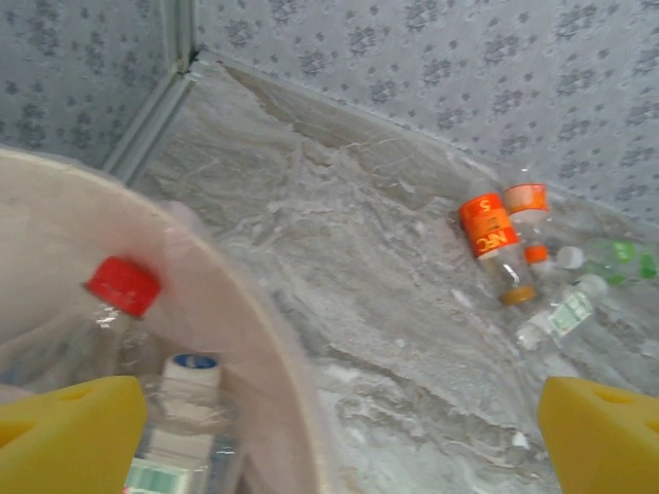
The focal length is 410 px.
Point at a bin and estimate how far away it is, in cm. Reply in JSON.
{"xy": [211, 309], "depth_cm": 16.8}
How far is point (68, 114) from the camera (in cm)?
42.3
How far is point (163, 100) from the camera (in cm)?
55.7
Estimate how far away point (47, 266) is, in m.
0.196
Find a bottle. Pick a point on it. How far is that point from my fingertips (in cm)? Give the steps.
Where the fingertips would meet: pixel (340, 399), depth ≈ 9.3 cm
Bottle: pixel (486, 221), depth ≈ 54.0 cm
Forward = object depth − fingertip depth = 54.0 − 9.3 = 44.7 cm
Right of the fingertips ≈ 20.2 cm
Down from the fingertips ≈ -7.0 cm
Distance = √(forward² + right² + down²) = √(44.7² + 20.2² + (-7.0)²) = 49.5 cm
